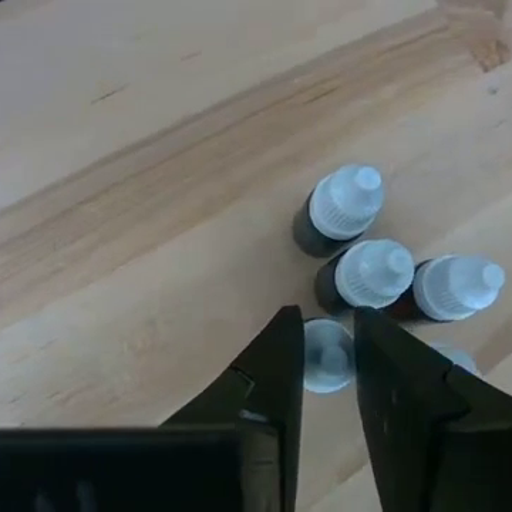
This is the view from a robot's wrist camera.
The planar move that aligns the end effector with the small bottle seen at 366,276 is 1 centimeter right and 1 centimeter up.
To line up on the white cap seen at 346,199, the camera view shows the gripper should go up.
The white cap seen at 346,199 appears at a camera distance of 11 centimeters.
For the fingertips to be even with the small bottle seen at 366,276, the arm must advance 1 centimeter.
